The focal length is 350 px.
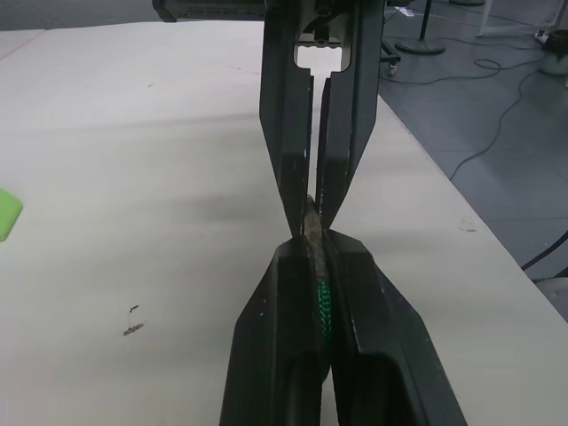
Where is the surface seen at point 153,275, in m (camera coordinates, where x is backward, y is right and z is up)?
(-0.151, -0.056, -0.027)

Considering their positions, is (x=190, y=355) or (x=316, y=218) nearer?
(x=316, y=218)

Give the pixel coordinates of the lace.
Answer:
(324, 300)

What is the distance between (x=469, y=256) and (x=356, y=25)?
0.111m

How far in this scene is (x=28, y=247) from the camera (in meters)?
0.168

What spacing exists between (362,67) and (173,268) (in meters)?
0.110

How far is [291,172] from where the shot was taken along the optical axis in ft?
0.322

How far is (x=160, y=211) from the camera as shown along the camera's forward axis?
183 mm

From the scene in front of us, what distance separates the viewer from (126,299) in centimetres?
14.2

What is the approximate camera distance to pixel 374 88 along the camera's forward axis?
0.335 feet

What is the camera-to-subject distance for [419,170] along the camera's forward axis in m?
0.207

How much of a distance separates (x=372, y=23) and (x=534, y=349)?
0.400 ft

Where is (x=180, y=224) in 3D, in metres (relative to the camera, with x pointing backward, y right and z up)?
(-0.175, -0.052, -0.006)

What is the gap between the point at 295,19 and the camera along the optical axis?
0.339 feet

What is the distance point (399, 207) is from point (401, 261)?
0.038m

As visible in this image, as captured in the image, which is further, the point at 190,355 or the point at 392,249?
the point at 392,249

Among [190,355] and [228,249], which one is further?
[228,249]

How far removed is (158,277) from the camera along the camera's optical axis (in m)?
0.150
